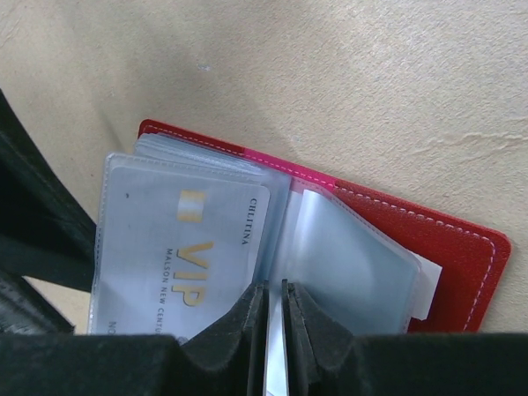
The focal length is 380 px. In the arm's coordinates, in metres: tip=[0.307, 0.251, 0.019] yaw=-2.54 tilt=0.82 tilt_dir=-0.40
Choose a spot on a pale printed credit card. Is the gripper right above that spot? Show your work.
Pale printed credit card: at (182, 219)
Spot straight below the gripper: (290, 291)
Gap right in the picture: about -0.022 m
Gap up in the picture: about 0.033 m
Picture right, in the arm's axes = (cos(yaw), sin(yaw)) = (cos(-2.54), sin(-2.54)) = (-0.824, -0.566)
Picture up, in the arm's axes = (-sin(yaw), cos(yaw)) = (0.566, -0.824)
Move = gap right * picture right + gap up * picture up = -0.022 * (-0.824, -0.566) + 0.033 * (0.566, -0.824) = (0.037, -0.015) m
New position = tip + move = (0.307, 0.251) + (0.037, -0.015) = (0.344, 0.236) m
Length of the move = sqrt(0.037^2 + (-0.015)^2) = 0.040 m
Lined up (within 0.02 m)? 0.040 >= 0.02, so no
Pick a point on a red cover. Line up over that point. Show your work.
Red cover: at (467, 248)
Spot straight below the gripper: (290, 291)
Gap right in the picture: about 0.065 m
Gap up in the picture: about 0.024 m
Picture right, in the arm's axes = (cos(yaw), sin(yaw)) = (cos(-2.54), sin(-2.54)) = (-0.824, -0.566)
Picture up, in the arm's axes = (-sin(yaw), cos(yaw)) = (0.566, -0.824)
Move = gap right * picture right + gap up * picture up = 0.065 * (-0.824, -0.566) + 0.024 * (0.566, -0.824) = (-0.040, -0.057) m
New position = tip + move = (0.307, 0.251) + (-0.040, -0.057) = (0.267, 0.194) m
Length of the move = sqrt((-0.040)^2 + (-0.057)^2) = 0.070 m
Lined up already (within 0.02 m)? 0.070 >= 0.02, so no
